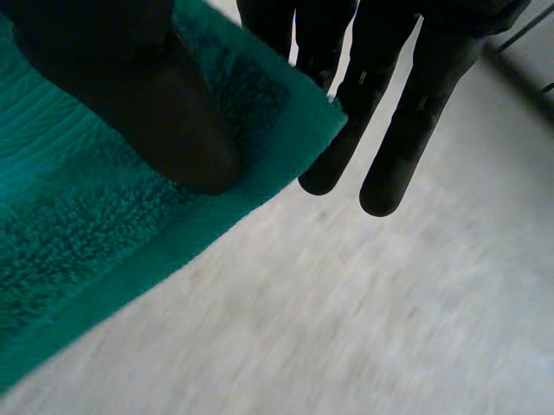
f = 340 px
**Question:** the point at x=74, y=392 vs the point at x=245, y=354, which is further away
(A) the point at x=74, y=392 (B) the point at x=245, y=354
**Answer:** (B) the point at x=245, y=354

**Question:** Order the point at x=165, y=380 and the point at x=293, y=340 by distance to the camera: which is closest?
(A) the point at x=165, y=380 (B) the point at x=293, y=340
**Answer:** (A) the point at x=165, y=380

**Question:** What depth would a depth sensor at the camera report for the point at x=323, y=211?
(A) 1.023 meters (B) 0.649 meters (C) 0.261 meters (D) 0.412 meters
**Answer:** (B) 0.649 meters

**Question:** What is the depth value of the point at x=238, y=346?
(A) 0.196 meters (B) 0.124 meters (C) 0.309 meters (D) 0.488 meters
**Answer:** (D) 0.488 meters

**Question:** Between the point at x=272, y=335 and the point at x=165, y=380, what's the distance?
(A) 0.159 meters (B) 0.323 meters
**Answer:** (A) 0.159 meters

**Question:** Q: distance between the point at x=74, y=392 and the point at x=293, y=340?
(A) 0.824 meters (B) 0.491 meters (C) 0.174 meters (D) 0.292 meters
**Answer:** (D) 0.292 meters

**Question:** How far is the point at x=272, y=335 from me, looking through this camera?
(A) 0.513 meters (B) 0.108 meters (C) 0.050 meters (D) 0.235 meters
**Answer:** (A) 0.513 meters

